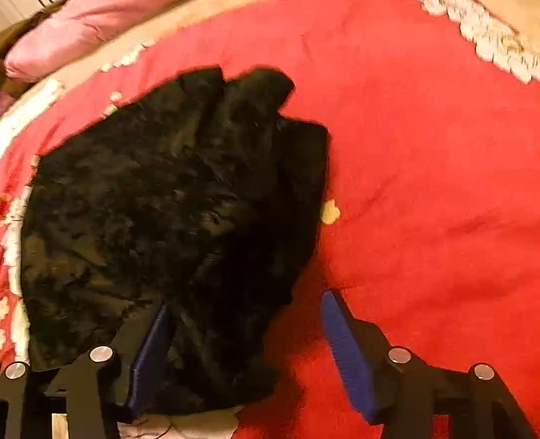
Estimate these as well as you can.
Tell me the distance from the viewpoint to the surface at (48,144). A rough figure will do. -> 15 in
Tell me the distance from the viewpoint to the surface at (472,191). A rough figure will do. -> 6 in
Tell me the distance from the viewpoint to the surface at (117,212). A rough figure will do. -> 6 in
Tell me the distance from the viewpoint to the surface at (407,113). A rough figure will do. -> 8 in
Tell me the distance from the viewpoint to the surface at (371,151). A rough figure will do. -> 8 in
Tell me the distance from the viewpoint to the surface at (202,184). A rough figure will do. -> 5 in
